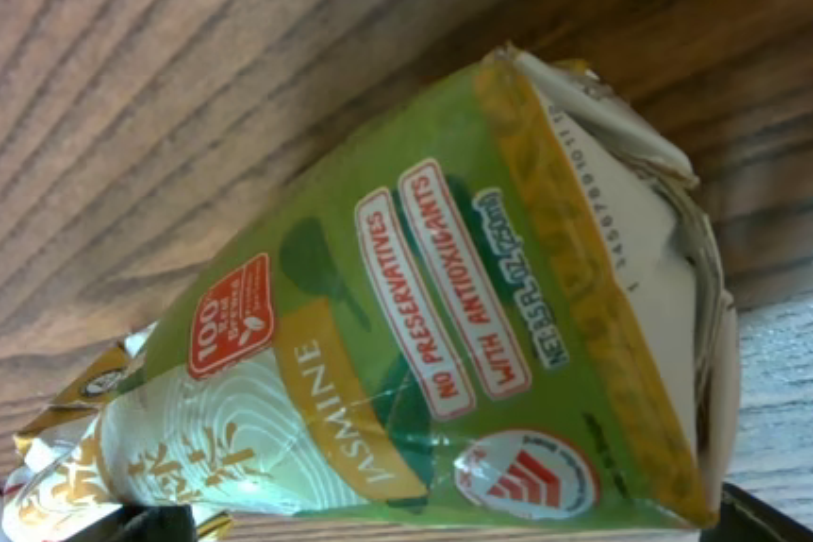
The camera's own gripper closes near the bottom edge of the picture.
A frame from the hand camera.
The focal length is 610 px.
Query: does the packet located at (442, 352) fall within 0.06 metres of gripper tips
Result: Yes.
